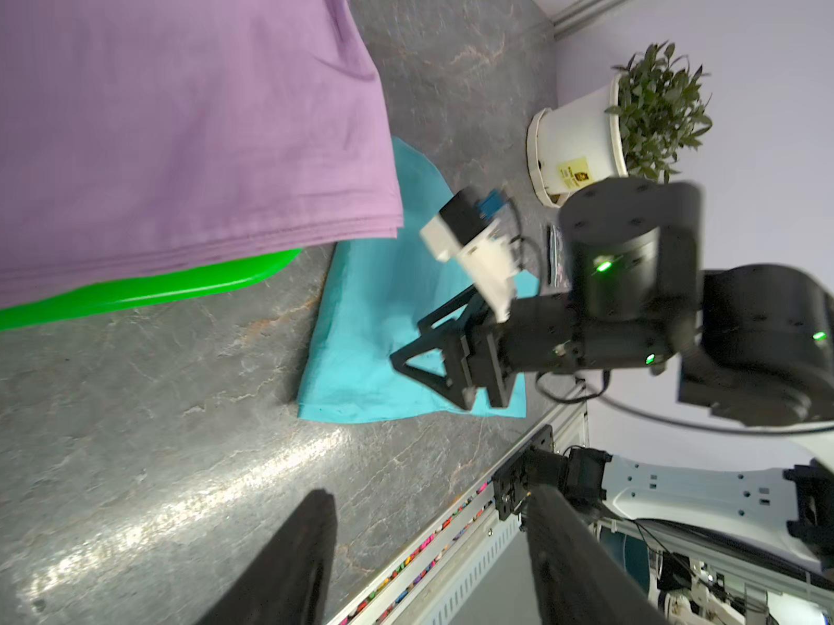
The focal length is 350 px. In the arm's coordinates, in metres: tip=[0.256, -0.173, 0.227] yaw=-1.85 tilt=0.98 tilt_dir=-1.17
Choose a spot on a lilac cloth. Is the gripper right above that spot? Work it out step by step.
Lilac cloth: pixel (146, 137)
Where the gripper would land: (185, 407)
Gap right in the picture ≈ -0.049 m
Gap up in the picture ≈ 0.109 m
Picture right, in the arm's axes = (cos(yaw), sin(yaw)) = (cos(-1.85), sin(-1.85)) = (-0.276, -0.961)
Picture up, in the arm's axes = (-sin(yaw), cos(yaw)) = (0.961, -0.276)
Move = gap right × picture right + gap up × picture up = -0.049 × (-0.276, -0.961) + 0.109 × (0.961, -0.276) = (0.118, 0.017) m
New position = tip + move = (0.256, -0.173) + (0.118, 0.017) = (0.374, -0.156) m
Length of the move = √(0.118² + 0.017²) = 0.119 m
Lined up (within 0.02 m)? 0.119 ≥ 0.02, so no
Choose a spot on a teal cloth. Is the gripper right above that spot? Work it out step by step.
Teal cloth: pixel (378, 283)
Where the gripper would land: (185, 407)
Gap right in the picture ≈ 0.149 m
Gap up in the picture ≈ 0.091 m
Picture right, in the arm's axes = (cos(yaw), sin(yaw)) = (cos(-1.85), sin(-1.85)) = (-0.276, -0.961)
Picture up, in the arm's axes = (-sin(yaw), cos(yaw)) = (0.961, -0.276)
Move = gap right × picture right + gap up × picture up = 0.149 × (-0.276, -0.961) + 0.091 × (0.961, -0.276) = (0.046, -0.168) m
New position = tip + move = (0.256, -0.173) + (0.046, -0.168) = (0.302, -0.341) m
Length of the move = √(0.046² + (-0.168)²) = 0.174 m
Lined up (within 0.02 m)? 0.174 ≥ 0.02, so no
